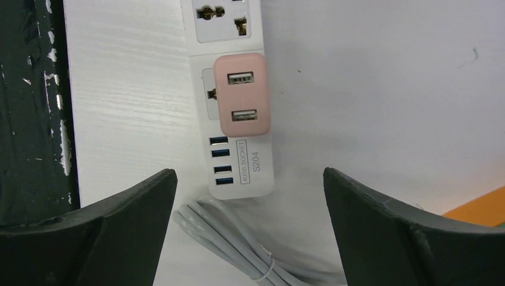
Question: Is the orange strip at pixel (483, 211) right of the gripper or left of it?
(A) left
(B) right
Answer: B

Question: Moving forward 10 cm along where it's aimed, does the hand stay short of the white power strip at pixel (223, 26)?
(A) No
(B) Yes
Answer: A

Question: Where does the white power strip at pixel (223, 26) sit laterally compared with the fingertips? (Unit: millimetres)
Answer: left by 15 mm

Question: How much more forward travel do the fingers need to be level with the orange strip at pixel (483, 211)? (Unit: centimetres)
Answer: 1.3 cm

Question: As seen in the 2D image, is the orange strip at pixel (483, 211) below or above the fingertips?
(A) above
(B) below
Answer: B

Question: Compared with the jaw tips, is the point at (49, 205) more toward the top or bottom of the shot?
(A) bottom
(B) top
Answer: A

